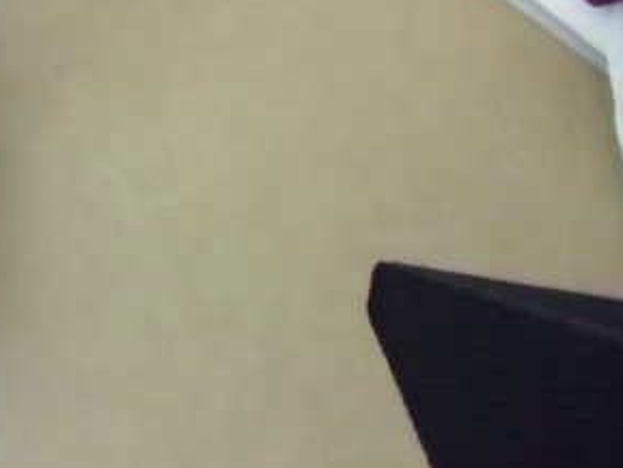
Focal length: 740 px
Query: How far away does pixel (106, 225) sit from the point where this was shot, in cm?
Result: I'd say 27.2 centimeters.
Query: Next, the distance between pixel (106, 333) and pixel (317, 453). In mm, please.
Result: 87 millimeters
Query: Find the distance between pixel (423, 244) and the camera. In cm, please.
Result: 26.1 centimeters, roughly.
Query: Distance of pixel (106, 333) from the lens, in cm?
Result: About 26.0 centimeters.
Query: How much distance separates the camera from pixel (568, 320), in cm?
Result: Approximately 7.1 centimeters.
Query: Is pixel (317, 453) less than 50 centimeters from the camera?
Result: Yes
